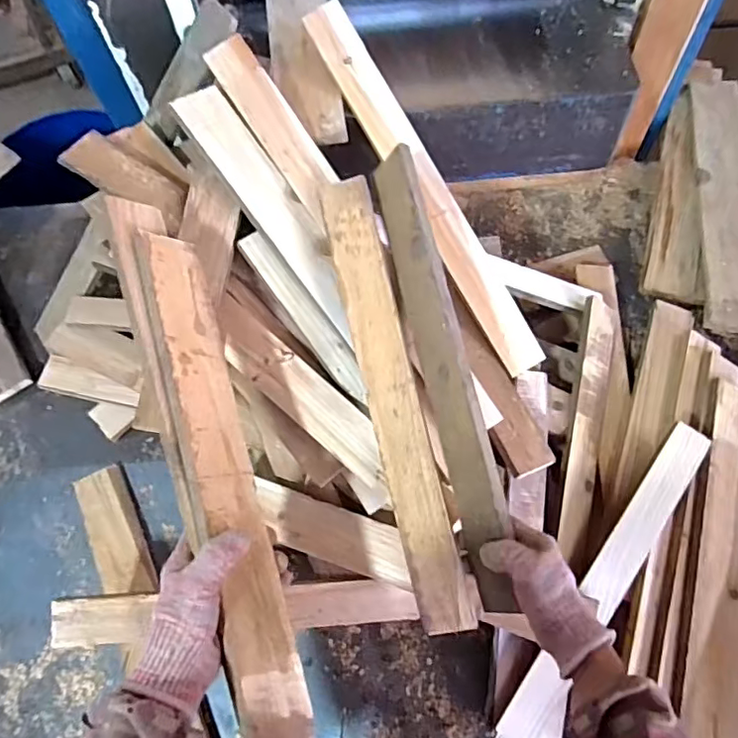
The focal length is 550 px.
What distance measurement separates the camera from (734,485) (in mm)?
654

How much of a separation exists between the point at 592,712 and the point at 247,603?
290 millimetres

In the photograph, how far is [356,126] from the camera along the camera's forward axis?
27.06 inches

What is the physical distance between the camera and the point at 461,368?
543 millimetres

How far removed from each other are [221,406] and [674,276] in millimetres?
685

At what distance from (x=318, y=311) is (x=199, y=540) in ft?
0.94

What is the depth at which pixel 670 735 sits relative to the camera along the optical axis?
37.5cm

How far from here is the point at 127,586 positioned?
687 mm

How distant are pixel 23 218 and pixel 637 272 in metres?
1.03

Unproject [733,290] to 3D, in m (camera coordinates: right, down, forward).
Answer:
(0.524, -0.111, 0.778)

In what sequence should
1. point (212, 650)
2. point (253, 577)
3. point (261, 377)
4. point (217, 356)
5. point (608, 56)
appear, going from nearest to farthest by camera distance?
point (212, 650) → point (253, 577) → point (217, 356) → point (261, 377) → point (608, 56)

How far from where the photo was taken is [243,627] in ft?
1.49

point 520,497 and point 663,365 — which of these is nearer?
point 520,497

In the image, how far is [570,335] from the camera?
794 mm

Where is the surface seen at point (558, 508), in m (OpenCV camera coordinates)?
(0.230, 0.171, 0.651)

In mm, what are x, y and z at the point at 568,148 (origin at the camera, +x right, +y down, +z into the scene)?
(264, -290, 742)

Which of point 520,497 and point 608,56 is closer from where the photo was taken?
point 520,497

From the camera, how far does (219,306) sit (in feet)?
2.06

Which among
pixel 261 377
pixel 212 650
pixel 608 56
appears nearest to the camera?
pixel 212 650

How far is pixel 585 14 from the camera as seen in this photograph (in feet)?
2.44

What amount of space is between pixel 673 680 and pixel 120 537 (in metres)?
0.68

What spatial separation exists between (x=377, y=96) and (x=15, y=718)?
850 mm

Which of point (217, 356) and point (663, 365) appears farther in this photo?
point (663, 365)
